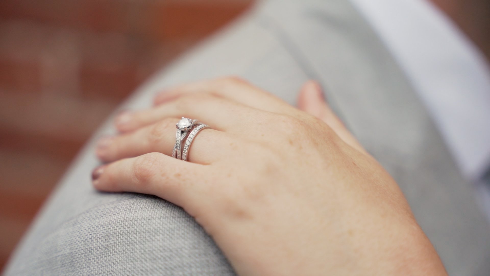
Between the spot at pixel (290, 79) and the split shank ring at (185, 132), the object deeper in the scene is the spot at pixel (290, 79).
Between the silver ring band at (191, 139) and the spot at pixel (414, 55), the object deeper in the scene is the spot at pixel (414, 55).
Between the spot at pixel (272, 53) and the spot at pixel (184, 105), the object deeper in the scene is the spot at pixel (272, 53).
The distance from the split shank ring at (185, 132) to the spot at pixel (414, 55) is 0.166 meters.
The segment joining the spot at pixel (184, 105) and the silver ring band at (191, 139) has a length of 0.029 meters.
The Euclidean distance from the spot at pixel (290, 79) to the spot at pixel (272, 53) measures 0.021 meters.
